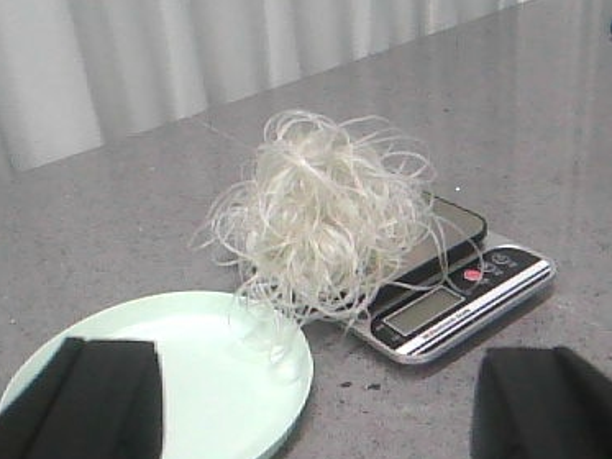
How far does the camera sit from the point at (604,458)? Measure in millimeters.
About 90mm

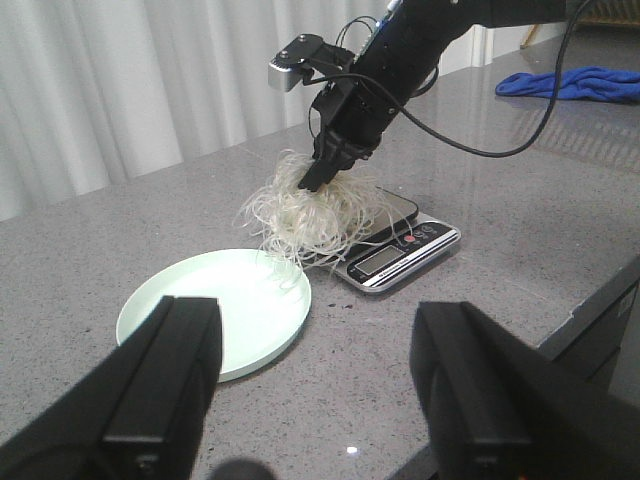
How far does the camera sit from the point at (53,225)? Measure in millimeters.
About 693mm

